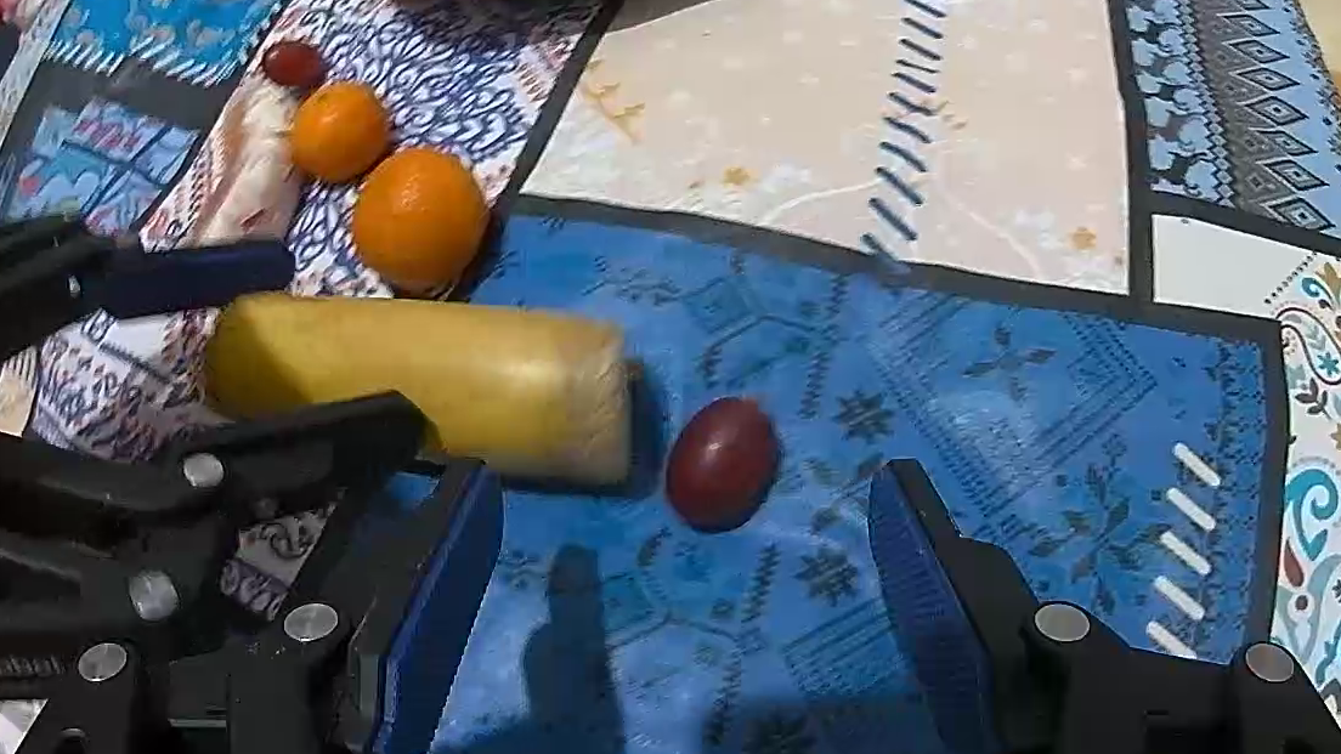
- To line the long yellow fruit located at 516,390 up horizontally with the red fruit located at 725,455 in the image, which way should it slide, left or right? Return JSON.
- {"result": "right"}
- Slicing the image top to bottom at a point between the long yellow fruit located at 516,390 and the red fruit located at 725,455, would the red fruit located at 725,455 be in the left or right half? Return JSON.
- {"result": "right"}
